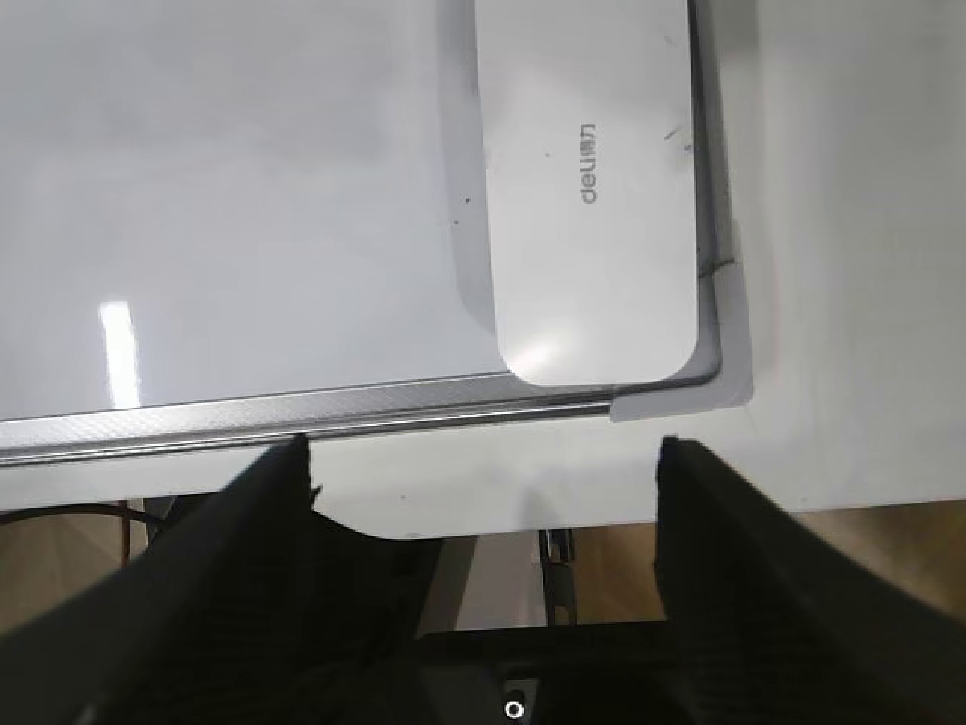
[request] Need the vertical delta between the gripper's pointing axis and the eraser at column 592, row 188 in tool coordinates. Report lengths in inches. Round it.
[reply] 1 inch up
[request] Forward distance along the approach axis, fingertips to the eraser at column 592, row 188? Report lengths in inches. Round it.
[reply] 4 inches
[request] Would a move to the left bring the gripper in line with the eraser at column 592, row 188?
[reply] Nope
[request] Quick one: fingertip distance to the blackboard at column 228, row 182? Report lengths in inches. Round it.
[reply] 7 inches
